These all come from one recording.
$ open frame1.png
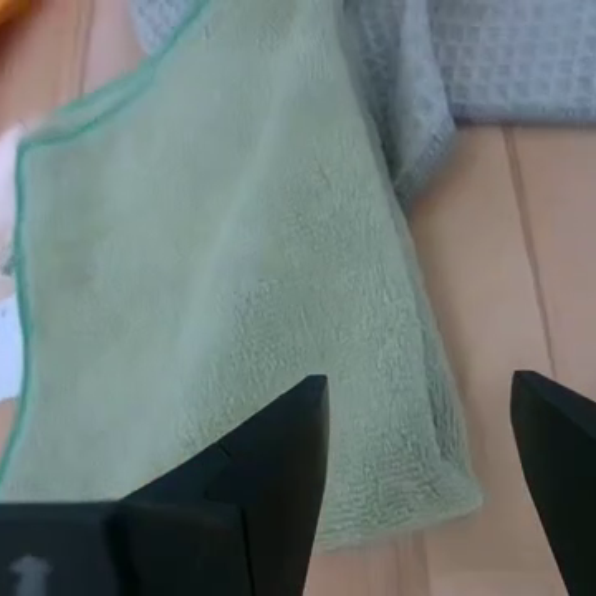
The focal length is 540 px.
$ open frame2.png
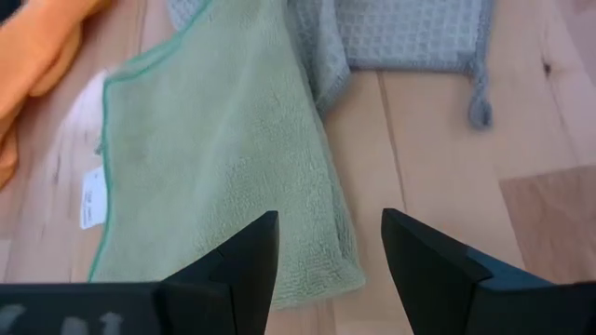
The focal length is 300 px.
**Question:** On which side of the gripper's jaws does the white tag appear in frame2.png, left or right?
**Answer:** left

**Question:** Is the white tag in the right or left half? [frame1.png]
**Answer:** left

